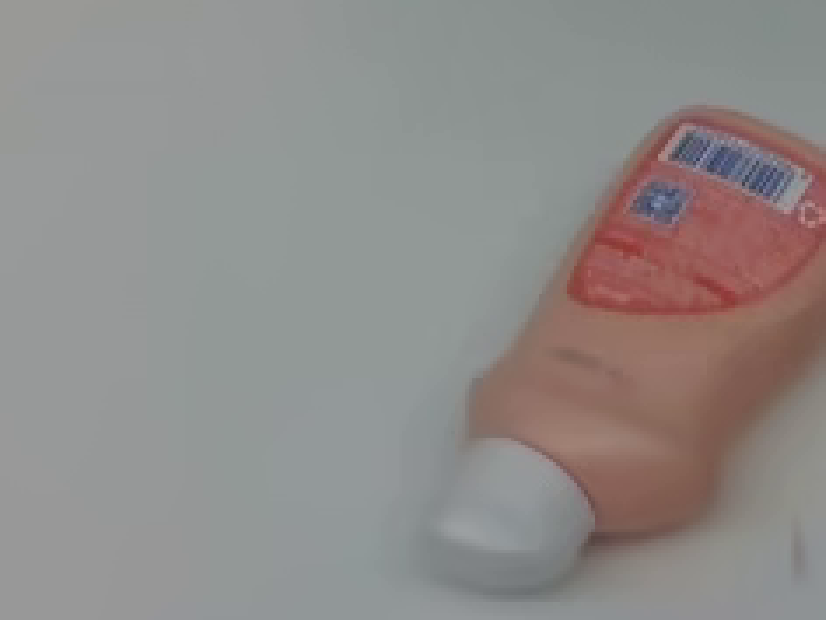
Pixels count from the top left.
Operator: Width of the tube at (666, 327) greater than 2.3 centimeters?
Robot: Yep
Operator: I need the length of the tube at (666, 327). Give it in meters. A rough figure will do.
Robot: About 0.12 meters
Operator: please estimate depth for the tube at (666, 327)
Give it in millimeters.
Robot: About 415 millimeters
